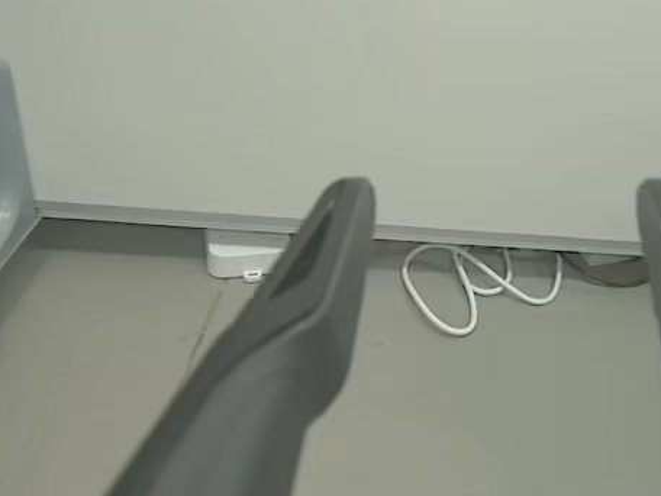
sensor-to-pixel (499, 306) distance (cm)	83.3
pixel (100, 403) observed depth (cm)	73.8
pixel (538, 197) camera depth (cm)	78.3
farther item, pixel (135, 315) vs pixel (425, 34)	pixel (135, 315)
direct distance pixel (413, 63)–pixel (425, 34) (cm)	3.4
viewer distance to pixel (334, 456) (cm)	68.4
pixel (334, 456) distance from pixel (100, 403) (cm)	21.8
